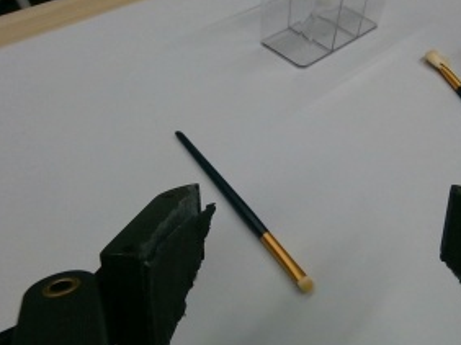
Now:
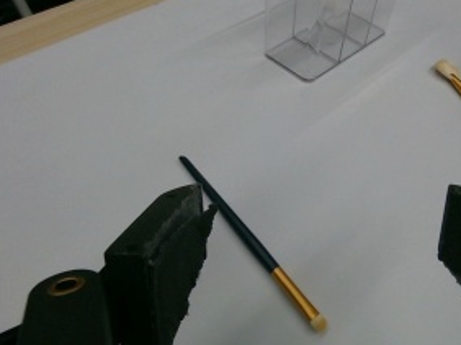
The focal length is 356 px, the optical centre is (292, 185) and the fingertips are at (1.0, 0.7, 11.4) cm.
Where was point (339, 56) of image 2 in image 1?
[332, 45]
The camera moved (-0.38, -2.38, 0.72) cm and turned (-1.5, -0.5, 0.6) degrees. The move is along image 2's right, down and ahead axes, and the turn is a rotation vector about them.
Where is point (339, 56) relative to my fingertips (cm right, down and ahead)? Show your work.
In image 1: (332, 45)
Lens distortion: small
With the camera's turn undone = (332, 45) rotated by (1.5, 0.5, -0.6) degrees = (334, 34)
Shift in y = 34 - 56 = -22 px
Pixels from centre = 34 - 185 = -151 px
Depth = (focal length · move down - pixels from centre · move ahead) / shift = (356 · (-2.38) - (-151) · 0.72) / (-22) = (-847.28 - (-108.72)) / (-22) = -738.56 / (-22) = 33.6 cm
Right of the camera = (x - centre x) · depth / focal length = (339 - 292) · 33.6 / 356 = 4.4 cm
Down from the camera = (y - centre y) · depth / focal length = (56 - 185) · 33.6 / 356 = -12.2 cm
From the fingertips = (right, down, depth) - fingertips = (4.4, -12.2, 33.6) - (1.0, 0.7, 11.4) = (3.4, -12.9, 22.2) cm
If I closed now, would that point be between the fingertips? no
